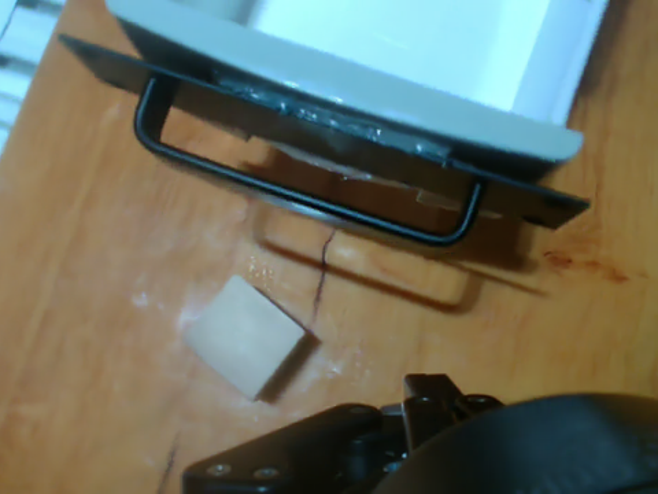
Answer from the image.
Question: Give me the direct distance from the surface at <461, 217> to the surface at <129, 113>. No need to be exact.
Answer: 27 cm.

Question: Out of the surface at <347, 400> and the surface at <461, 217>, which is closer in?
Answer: The surface at <461, 217>.

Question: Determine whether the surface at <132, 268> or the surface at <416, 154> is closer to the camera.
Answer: The surface at <416, 154>.

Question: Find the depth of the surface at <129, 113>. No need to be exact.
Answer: 41 cm.

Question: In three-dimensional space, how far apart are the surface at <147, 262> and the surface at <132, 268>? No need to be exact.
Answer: 1 cm.

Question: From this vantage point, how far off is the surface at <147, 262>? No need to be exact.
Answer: 39 cm.

